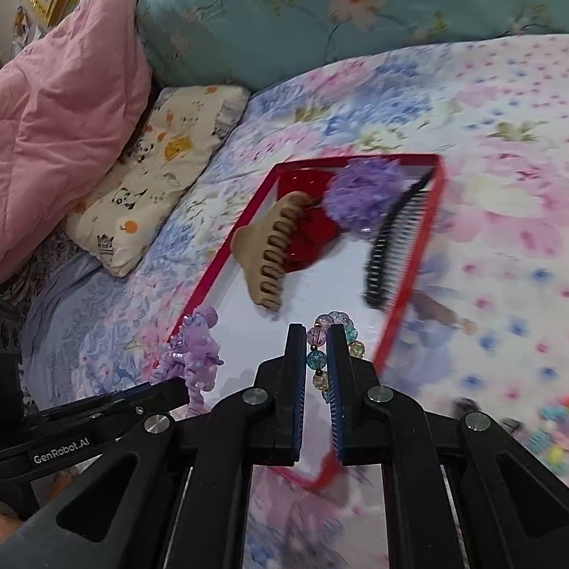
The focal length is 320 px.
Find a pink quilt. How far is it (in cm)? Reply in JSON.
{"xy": [53, 120], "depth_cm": 41.4}
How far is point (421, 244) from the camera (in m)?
0.24
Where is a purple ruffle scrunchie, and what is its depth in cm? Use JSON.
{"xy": [362, 193], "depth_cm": 28.6}
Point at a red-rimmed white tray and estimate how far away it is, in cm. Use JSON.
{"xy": [249, 333], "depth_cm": 29.3}
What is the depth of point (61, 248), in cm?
51.9
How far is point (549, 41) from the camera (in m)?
0.27
